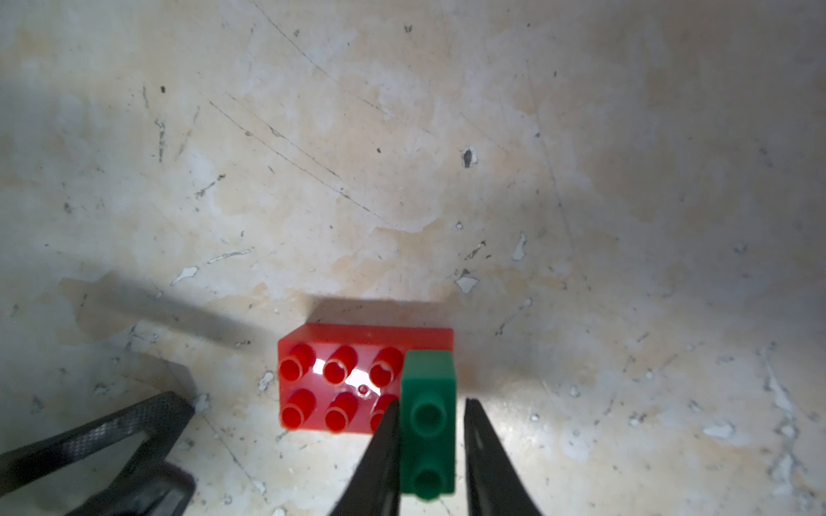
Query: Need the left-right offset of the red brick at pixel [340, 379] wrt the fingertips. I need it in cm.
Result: 2.9 centimetres to the left.
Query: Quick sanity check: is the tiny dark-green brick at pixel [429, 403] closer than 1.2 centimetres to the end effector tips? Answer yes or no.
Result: No.
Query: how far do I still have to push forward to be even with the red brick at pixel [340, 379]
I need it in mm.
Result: Approx. 7 millimetres.
